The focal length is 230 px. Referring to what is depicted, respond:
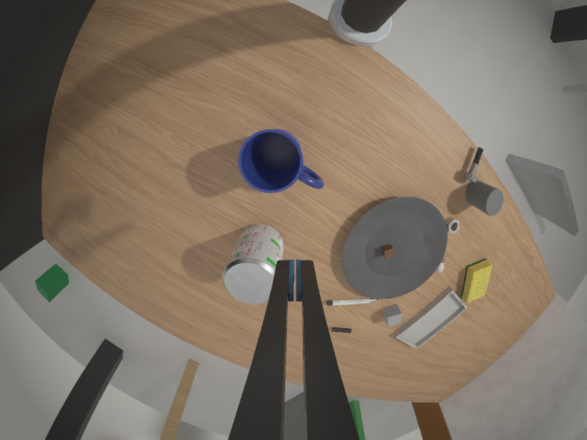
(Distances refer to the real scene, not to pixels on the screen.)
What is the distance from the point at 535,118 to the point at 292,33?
1.815 m

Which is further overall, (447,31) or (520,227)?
(447,31)

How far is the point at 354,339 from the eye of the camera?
0.475 metres

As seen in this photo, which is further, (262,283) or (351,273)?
(351,273)

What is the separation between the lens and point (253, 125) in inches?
12.17

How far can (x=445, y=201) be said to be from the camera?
34.7cm

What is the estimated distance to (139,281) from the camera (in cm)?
42.4

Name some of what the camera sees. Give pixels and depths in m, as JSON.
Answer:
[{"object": "block", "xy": [387, 251], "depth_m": 0.361}, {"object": "plate", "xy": [410, 244], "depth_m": 0.374}, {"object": "bolt", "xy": [473, 167], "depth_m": 0.303}, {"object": "cylinder", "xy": [484, 197], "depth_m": 0.287}, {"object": "can", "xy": [253, 264], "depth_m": 0.267}, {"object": "mug", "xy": [274, 162], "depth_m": 0.326}]

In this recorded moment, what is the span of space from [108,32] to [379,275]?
26.99 inches

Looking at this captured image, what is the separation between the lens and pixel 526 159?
82.6 cm

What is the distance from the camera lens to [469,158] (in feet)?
1.035

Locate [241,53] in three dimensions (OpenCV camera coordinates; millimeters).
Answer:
(-74, -237, 268)

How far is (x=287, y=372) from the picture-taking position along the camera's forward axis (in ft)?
1.746

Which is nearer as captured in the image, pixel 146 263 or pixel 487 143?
pixel 146 263

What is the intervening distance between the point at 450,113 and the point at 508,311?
0.968 m

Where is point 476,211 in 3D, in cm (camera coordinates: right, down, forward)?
(35.2, -1.7, 35.2)

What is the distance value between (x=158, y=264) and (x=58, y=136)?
1.239ft

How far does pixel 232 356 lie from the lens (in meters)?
0.508
